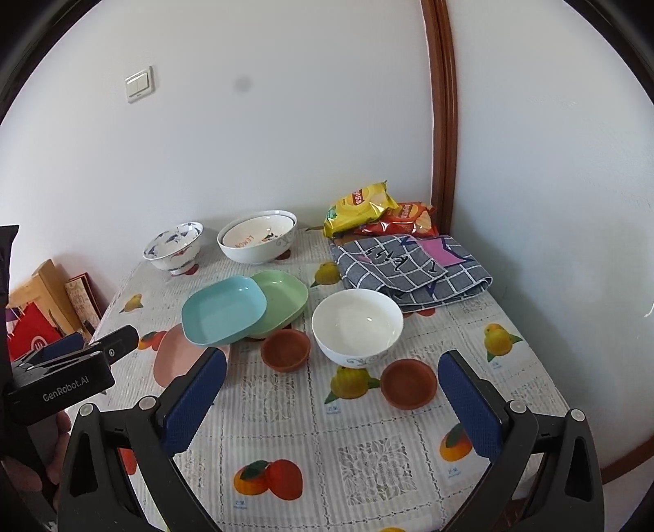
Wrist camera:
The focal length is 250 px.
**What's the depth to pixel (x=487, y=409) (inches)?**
The camera sees pixel (x=487, y=409) at a depth of 2.6 inches.

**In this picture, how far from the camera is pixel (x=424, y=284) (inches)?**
The depth of pixel (x=424, y=284) is 16.5 inches.

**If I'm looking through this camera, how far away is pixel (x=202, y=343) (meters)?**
The range from the camera to pixel (x=202, y=343) is 0.332 meters.

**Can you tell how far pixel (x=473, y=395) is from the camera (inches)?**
From the lens, pixel (x=473, y=395) is about 2.9 inches away.

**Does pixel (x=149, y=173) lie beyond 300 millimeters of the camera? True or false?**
true

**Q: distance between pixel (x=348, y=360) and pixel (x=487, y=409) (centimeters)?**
In the real scene, pixel (x=348, y=360) and pixel (x=487, y=409) are separated by 23.7 centimeters, point to point.

